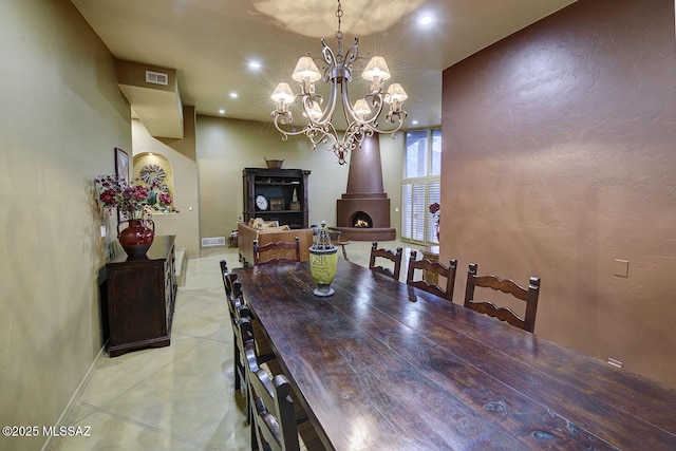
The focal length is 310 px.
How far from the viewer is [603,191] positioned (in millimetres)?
2498

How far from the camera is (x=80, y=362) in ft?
7.68

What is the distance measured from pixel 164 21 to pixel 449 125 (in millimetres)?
3302

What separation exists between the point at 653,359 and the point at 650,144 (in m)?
1.55

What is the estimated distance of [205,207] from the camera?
8.23 m

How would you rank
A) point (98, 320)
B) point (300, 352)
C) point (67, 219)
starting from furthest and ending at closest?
point (98, 320), point (67, 219), point (300, 352)

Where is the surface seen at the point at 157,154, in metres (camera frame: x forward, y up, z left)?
(6.71, 1.52, 3.86)

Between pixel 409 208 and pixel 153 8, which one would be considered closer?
pixel 153 8

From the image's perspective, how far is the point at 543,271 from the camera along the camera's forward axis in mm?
2939

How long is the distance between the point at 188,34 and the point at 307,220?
607cm

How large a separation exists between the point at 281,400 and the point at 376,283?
1.67 metres

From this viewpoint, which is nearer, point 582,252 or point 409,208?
point 582,252

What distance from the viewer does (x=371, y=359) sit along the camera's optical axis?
1248mm

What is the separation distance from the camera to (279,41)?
139 inches

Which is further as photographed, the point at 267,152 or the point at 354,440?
the point at 267,152

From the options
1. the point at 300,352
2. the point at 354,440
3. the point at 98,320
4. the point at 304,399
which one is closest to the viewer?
the point at 354,440

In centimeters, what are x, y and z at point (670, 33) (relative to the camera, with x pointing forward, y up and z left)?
(212, 130, -225)

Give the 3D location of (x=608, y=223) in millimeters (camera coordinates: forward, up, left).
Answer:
(2475, 17, -2143)

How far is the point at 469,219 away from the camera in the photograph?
12.2ft

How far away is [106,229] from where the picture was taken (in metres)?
3.17

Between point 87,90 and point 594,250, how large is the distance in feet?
15.0

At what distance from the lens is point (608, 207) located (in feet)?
8.11

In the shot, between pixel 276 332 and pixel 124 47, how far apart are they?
12.6 ft
